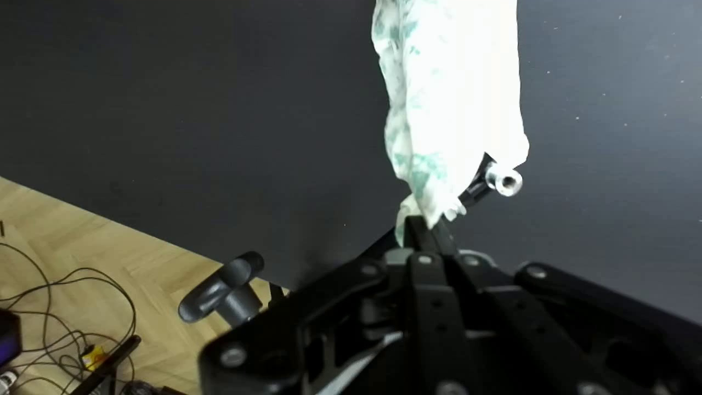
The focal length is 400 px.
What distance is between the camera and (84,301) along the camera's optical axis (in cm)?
180.3

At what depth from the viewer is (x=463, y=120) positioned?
0.159m

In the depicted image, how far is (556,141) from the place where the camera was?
425 millimetres

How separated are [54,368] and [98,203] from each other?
2037mm

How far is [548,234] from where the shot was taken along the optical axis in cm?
46.9

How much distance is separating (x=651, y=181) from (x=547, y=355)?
0.444m

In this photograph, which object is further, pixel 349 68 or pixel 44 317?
pixel 44 317

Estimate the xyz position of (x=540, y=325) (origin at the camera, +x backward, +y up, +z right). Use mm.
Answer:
(-90, -28, 42)

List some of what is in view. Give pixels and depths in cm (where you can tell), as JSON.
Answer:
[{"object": "metal-tipped stand", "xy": [498, 175]}, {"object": "green-printed cloth", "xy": [460, 83], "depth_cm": 15.9}]

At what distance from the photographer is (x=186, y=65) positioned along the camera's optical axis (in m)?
0.470

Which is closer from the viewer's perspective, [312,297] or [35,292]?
[312,297]

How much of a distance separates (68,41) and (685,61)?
0.667 meters

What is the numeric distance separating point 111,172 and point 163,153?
0.092 metres

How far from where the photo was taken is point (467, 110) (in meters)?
0.159

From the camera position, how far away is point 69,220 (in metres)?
1.636

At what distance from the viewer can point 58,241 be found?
169.2 cm

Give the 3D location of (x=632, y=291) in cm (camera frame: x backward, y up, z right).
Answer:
(-47.6, -10.9, 33.1)
